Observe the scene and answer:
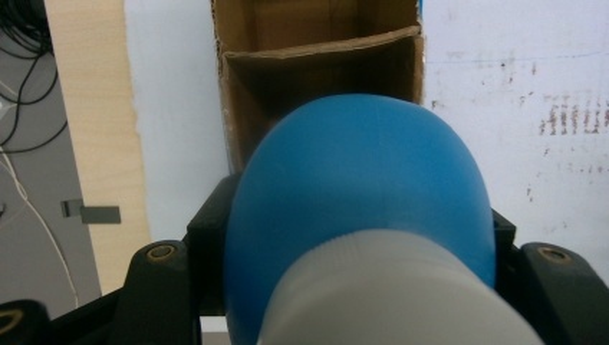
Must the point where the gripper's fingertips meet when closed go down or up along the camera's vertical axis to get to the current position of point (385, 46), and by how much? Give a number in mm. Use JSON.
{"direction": "up", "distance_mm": 72}

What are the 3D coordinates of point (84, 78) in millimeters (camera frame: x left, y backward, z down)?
(234, -328, -100)

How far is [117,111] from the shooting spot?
33.3 cm

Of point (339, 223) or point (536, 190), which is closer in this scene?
point (339, 223)

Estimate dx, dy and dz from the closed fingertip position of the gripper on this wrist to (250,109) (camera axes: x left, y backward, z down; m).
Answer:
(0.046, -0.097, -0.050)

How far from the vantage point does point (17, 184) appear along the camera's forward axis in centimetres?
102.6

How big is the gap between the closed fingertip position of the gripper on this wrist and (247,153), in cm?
8.4

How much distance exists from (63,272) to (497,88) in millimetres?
1371

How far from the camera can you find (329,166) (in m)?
0.071

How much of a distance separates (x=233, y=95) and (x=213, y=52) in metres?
0.182

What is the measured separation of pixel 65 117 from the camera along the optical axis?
3.204 feet

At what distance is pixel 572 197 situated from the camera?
337mm

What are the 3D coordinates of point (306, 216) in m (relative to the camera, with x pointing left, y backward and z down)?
(0.000, -0.068, 0.009)

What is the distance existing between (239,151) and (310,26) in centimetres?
19.1

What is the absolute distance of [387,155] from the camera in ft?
0.236

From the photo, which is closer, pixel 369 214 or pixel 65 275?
pixel 369 214

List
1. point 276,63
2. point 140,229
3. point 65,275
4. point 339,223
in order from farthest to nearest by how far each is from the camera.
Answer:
point 65,275, point 140,229, point 276,63, point 339,223

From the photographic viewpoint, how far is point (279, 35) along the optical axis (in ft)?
0.983

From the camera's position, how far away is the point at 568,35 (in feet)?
0.993

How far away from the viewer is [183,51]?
1.027 ft

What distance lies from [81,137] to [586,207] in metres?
0.562

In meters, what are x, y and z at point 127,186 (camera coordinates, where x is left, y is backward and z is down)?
(0.201, -0.351, 0.015)

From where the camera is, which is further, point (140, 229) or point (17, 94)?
point (17, 94)

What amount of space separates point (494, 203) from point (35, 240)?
1.366m

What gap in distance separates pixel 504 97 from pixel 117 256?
46.7 centimetres

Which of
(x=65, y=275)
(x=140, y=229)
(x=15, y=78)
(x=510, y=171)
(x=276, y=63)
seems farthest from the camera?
(x=65, y=275)

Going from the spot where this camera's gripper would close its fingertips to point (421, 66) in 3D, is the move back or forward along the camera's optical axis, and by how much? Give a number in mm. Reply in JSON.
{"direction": "forward", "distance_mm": 39}
